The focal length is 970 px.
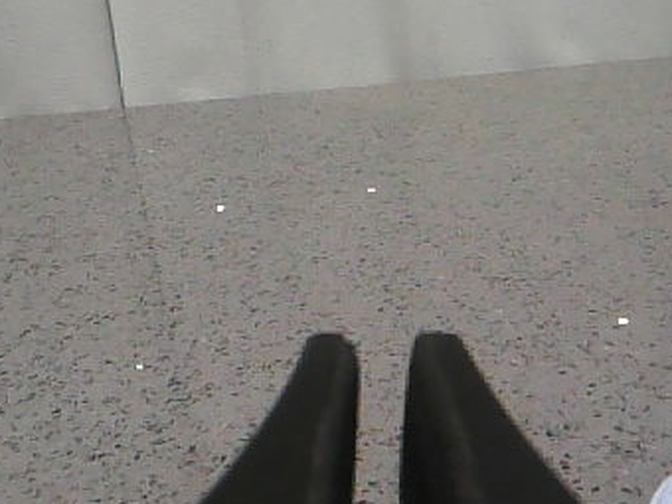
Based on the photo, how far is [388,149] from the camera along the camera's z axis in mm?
512

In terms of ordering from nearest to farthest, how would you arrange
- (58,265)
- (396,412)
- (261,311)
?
(396,412) < (261,311) < (58,265)

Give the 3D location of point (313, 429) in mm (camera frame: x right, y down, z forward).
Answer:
(-2, 16, 91)

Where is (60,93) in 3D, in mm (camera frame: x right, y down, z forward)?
(-178, -103, 634)

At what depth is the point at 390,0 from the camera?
24.35 inches

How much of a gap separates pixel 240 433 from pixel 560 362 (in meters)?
0.103

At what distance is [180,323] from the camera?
0.368 meters

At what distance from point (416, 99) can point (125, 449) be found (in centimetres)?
34.3

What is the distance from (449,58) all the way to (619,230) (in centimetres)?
27.7

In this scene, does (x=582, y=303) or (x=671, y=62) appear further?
(x=671, y=62)

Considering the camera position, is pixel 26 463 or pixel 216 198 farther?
pixel 216 198

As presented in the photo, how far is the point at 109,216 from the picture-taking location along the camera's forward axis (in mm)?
471

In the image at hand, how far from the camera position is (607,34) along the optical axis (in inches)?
24.46

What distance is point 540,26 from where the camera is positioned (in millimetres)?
625

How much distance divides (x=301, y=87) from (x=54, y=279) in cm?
26.5

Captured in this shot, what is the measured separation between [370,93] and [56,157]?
192 mm

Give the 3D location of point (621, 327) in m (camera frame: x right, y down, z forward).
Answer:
(0.096, 0.025, 0.331)

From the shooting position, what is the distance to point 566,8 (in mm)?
617

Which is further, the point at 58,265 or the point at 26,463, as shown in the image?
the point at 58,265

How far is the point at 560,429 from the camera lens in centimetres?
28.6

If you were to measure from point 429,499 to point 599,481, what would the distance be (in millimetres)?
186

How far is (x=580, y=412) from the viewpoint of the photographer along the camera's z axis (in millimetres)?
292

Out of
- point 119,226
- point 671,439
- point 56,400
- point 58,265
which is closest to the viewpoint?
point 671,439
